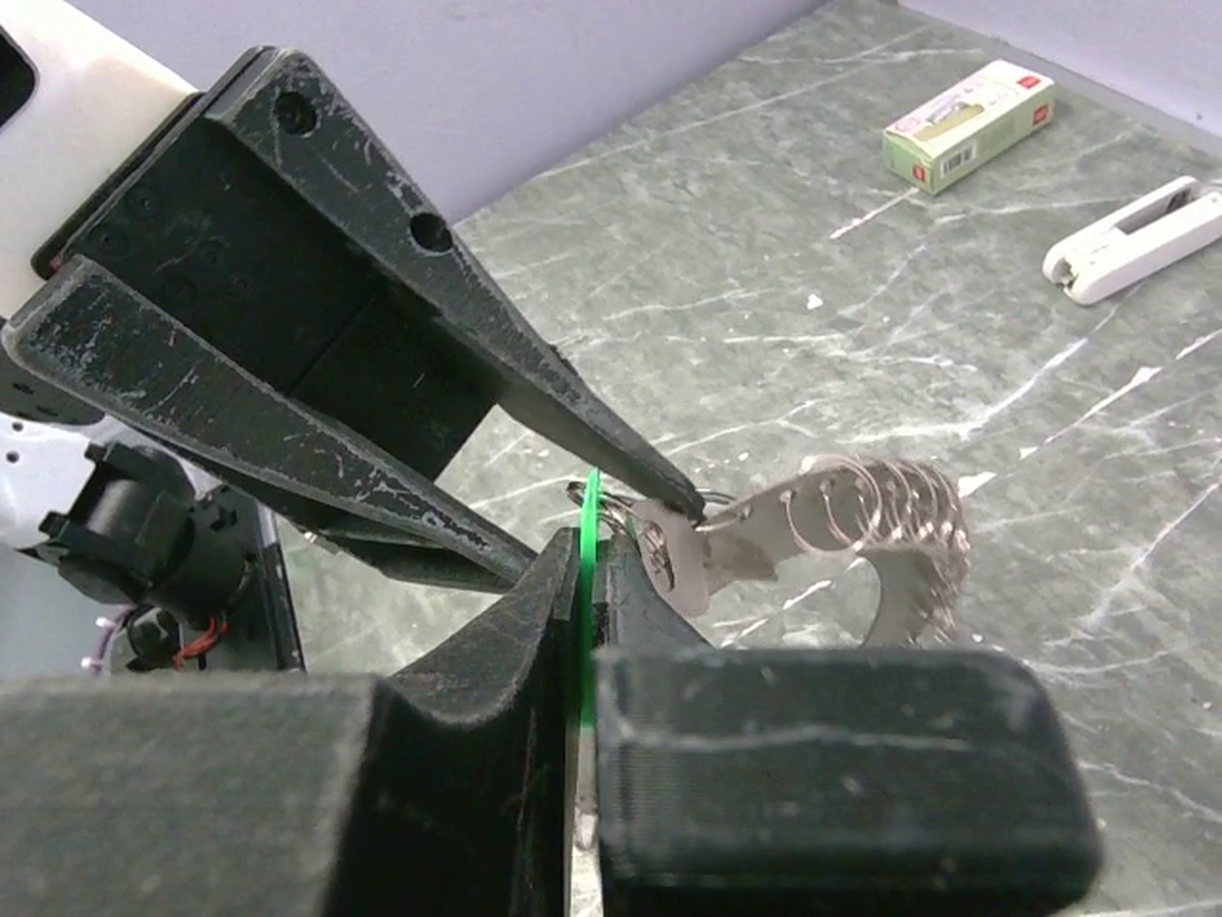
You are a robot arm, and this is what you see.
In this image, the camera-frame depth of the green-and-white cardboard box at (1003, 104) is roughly 54.0 centimetres.
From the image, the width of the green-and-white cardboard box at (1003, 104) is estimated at 5.9 centimetres.
